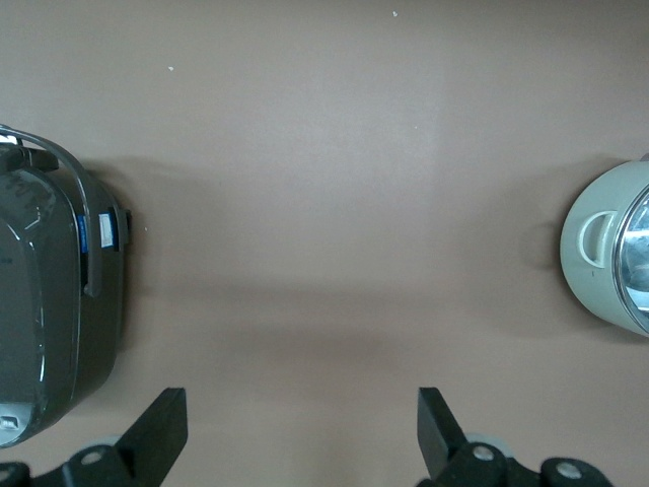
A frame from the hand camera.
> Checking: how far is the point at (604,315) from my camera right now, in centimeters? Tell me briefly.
53 cm or so.
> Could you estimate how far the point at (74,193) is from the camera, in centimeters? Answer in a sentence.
That's 48 cm.
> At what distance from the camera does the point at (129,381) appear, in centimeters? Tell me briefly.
Around 64 cm.
